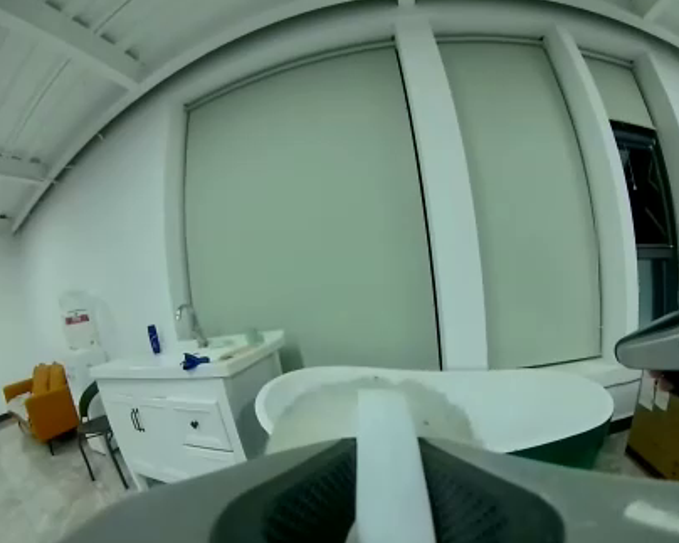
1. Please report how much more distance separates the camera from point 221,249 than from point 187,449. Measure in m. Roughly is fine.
~0.7 m
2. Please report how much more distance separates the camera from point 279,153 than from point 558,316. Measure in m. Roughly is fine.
~0.4 m
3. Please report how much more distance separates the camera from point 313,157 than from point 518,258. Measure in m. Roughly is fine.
~0.3 m
